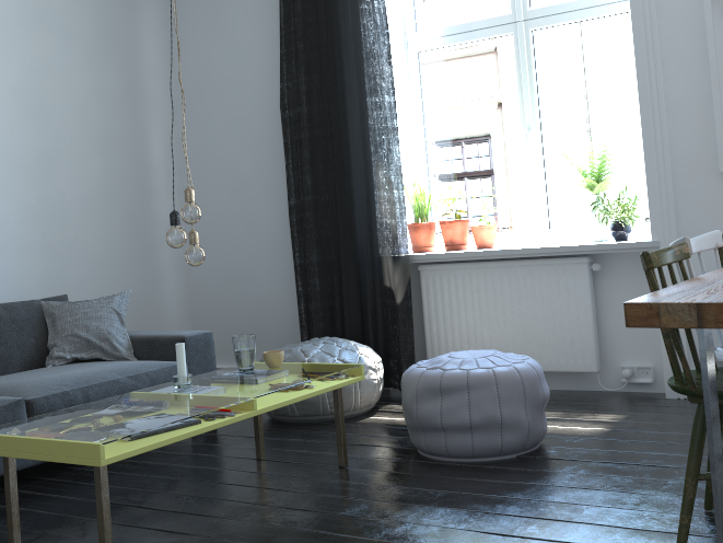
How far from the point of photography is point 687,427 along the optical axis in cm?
417

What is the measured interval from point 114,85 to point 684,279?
4.08 metres

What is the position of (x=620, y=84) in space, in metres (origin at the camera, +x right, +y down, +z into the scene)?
(1.43, -1.03, 5.28)

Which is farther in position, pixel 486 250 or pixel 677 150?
pixel 486 250

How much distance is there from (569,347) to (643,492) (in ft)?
5.98

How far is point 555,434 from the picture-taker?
4239 mm

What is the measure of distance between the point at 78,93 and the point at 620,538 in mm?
4184

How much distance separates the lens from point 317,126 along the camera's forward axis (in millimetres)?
5636

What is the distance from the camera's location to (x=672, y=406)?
461cm

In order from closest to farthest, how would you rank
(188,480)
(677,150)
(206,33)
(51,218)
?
1. (188,480)
2. (677,150)
3. (51,218)
4. (206,33)

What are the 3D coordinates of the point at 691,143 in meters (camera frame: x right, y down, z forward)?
(1.59, -0.62, 4.64)

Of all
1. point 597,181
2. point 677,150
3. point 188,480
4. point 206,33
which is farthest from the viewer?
point 206,33

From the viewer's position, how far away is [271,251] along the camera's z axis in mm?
6070

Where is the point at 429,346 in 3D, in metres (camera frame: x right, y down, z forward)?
(0.38, 0.42, 5.54)

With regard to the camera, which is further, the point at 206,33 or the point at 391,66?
the point at 206,33

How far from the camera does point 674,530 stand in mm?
2915

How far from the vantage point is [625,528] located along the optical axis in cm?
297

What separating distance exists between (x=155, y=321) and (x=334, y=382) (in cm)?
269

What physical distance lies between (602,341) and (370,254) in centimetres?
135

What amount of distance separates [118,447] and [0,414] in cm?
116

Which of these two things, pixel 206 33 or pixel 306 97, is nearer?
pixel 306 97

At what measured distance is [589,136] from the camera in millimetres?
5403

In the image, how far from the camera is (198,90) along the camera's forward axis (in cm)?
630
